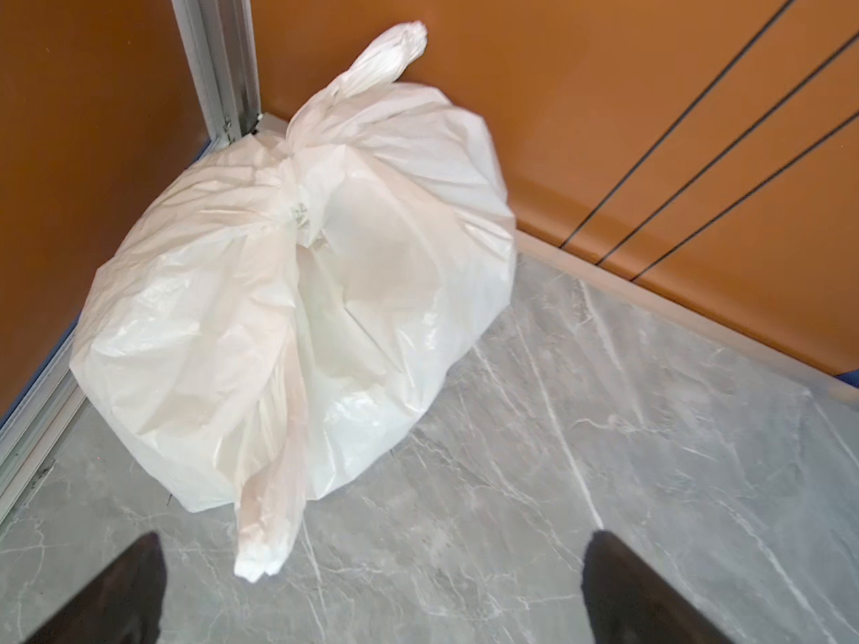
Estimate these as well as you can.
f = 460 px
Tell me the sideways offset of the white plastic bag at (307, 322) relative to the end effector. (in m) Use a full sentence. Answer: Compared with the fingertips, the white plastic bag at (307, 322) sits off to the side by 0.040m left.
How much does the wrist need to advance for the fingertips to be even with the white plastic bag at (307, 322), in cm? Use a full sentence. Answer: The approach depth from the fingertips to the white plastic bag at (307, 322) is about 15.5cm.
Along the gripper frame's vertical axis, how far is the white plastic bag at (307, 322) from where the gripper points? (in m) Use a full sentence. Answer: In the gripper frame, the vertical correction needed to align with the white plastic bag at (307, 322) is 0.035m down.
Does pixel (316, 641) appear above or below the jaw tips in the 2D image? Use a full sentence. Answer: Pixel (316, 641) appears below the jaw tips in the 2D image.
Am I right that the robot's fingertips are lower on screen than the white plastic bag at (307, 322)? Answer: Yes.
